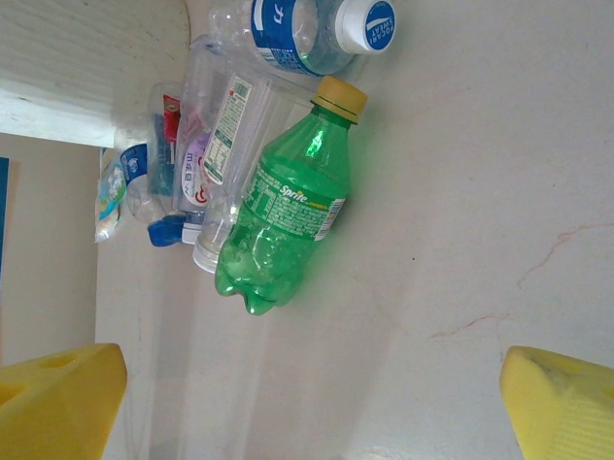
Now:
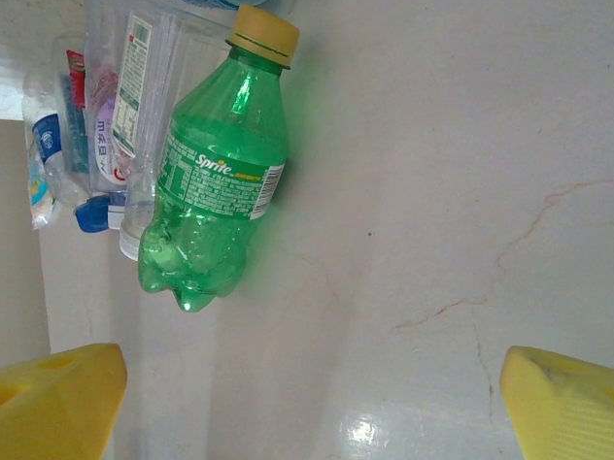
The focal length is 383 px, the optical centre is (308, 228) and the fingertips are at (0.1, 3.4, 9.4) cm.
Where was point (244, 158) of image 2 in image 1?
[317, 190]
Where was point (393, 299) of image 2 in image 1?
[431, 313]
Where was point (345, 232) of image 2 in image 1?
[392, 256]
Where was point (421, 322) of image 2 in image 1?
[453, 333]
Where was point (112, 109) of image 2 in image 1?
[203, 144]
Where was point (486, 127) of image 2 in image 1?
[512, 179]
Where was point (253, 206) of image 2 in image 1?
[318, 229]
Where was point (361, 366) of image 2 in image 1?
[399, 370]
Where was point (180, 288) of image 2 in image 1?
[247, 295]
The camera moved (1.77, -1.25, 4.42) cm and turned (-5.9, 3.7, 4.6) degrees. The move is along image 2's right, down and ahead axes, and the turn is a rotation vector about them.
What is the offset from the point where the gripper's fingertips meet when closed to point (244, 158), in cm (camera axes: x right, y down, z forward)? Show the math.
In image 1: (317, 190)
Lens distortion: small
With the camera's turn undone = (317, 190) rotated by (5.9, -3.7, -4.6) degrees = (287, 150)
Parallax in x = 287 - 244 = 43 px
Pixels from centre = 287 - 308 = -21 px
Depth = (focal length · move right - pixels from centre · move ahead) / parallax = (383 · 1.77 - (-21) · 4.42) / 43 = (677.91 - (-92.82)) / 43 = 770.73 / 43 = 17.9 cm
Right of the camera = (x - centre x) · depth / focal length = (244 - 308) · 17.9 / 383 = -3.0 cm
Down from the camera = (y - centre y) · depth / focal length = (158 - 228) · 17.9 / 383 = -3.3 cm
Offset = (right, down, depth) - fingertips = (-3.0, -3.3, 17.9) - (0.1, 3.4, 9.4) = (-3.1, -6.7, 8.5) cm
Between the fingers? no
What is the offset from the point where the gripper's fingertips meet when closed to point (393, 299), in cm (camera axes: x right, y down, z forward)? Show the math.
In image 1: (431, 313)
Lens distortion: small
With the camera's turn undone = (431, 313) rotated by (5.9, -3.7, -4.6) degrees = (407, 263)
Parallax in y = 263 - 299 = -36 px
Pixels from centre = 263 - 228 = 35 px
Depth = (focal length · move down - pixels from centre · move ahead) / parallax = (383 · (-1.25) - 35 · 4.42) / (-36) = (-478.75 - 154.7) / (-36) = -633.45 / (-36) = 17.6 cm
Right of the camera = (x - centre x) · depth / focal length = (393 - 308) · 17.6 / 383 = 3.9 cm
Down from the camera = (y - centre y) · depth / focal length = (299 - 228) · 17.6 / 383 = 3.3 cm
Offset = (right, down, depth) - fingertips = (3.9, 3.3, 17.6) - (0.1, 3.4, 9.4) = (3.8, -0.1, 8.2) cm
Between the fingers? no
